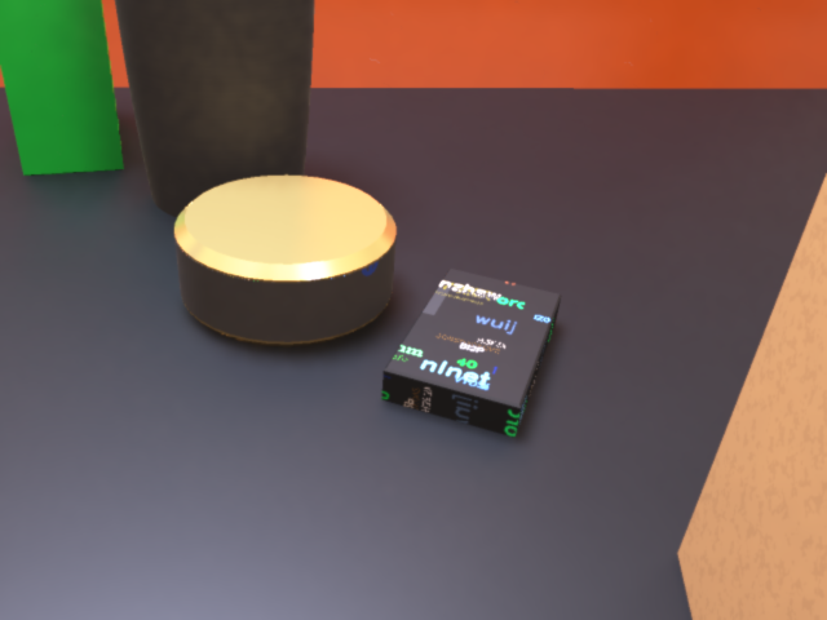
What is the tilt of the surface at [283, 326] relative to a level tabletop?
90 degrees.
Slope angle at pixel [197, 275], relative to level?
90 degrees.
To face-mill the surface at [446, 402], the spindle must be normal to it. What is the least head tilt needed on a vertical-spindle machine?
90 degrees.
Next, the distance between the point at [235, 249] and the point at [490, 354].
4 inches.
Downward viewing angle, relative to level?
33 degrees.
